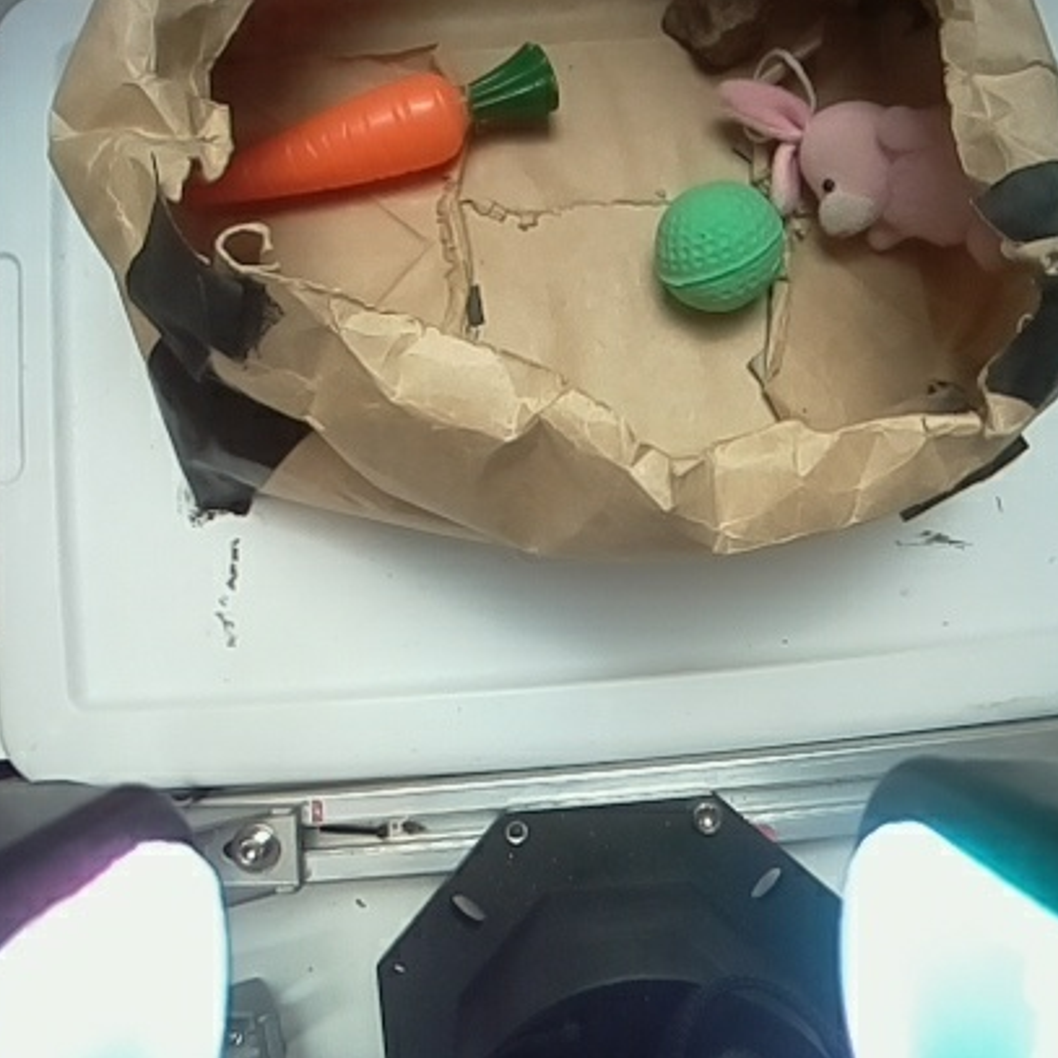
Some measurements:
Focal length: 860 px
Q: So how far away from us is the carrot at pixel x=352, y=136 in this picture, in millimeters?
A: 281 mm
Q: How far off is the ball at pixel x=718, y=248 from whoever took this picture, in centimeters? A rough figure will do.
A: 27 cm
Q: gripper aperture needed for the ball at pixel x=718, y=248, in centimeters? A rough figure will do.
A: 4 cm
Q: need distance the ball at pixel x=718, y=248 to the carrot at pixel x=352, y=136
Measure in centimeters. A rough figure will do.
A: 13 cm
